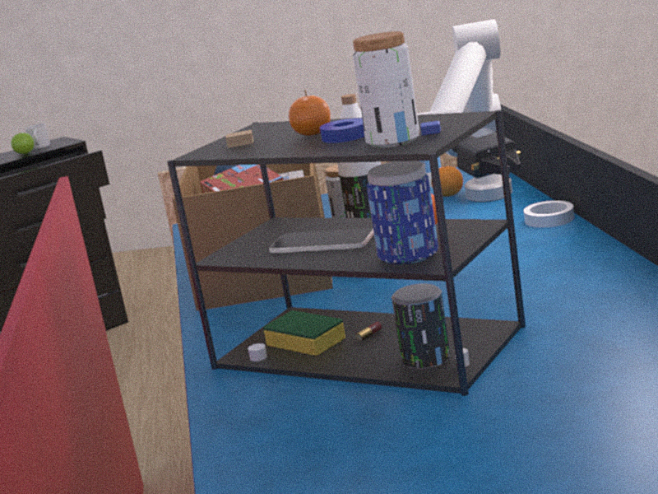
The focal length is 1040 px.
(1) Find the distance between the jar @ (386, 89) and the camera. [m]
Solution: 1.39 meters.
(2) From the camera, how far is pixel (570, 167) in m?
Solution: 2.11 meters.
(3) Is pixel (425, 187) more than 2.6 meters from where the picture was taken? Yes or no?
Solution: No.
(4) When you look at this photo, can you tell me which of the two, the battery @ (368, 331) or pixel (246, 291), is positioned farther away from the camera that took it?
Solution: Pixel (246, 291).
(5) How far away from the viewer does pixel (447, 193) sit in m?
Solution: 2.38 meters.
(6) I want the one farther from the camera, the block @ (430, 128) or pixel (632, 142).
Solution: Pixel (632, 142).
